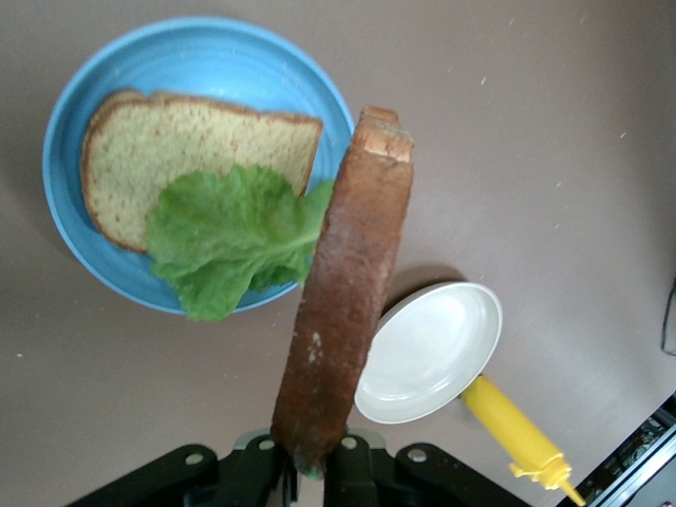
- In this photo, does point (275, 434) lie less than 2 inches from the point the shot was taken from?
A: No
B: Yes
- A
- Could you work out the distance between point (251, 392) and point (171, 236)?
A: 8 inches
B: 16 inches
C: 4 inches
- A
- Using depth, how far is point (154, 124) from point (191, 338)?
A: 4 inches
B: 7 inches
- B
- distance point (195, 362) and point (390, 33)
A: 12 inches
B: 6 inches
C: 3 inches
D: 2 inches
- A
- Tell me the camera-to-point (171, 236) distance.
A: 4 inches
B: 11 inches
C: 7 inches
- B
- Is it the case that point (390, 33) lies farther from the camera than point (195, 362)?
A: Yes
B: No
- B
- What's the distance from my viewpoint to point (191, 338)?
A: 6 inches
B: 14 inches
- B
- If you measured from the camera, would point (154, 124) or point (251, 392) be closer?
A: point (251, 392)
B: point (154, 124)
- B
